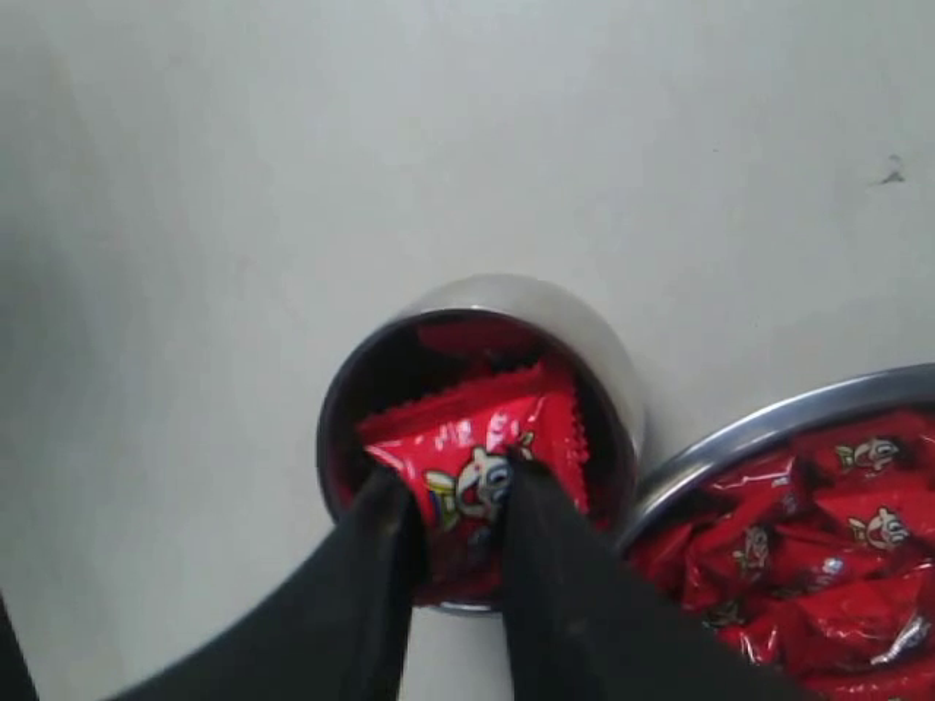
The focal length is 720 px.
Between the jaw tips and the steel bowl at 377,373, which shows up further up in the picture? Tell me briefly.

In the picture, the steel bowl at 377,373 appears further up.

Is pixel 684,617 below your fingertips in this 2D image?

Yes.

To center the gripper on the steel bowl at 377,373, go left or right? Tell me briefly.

My answer: left.

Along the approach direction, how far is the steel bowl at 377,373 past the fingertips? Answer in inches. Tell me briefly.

1.9 in in the pointing direction.

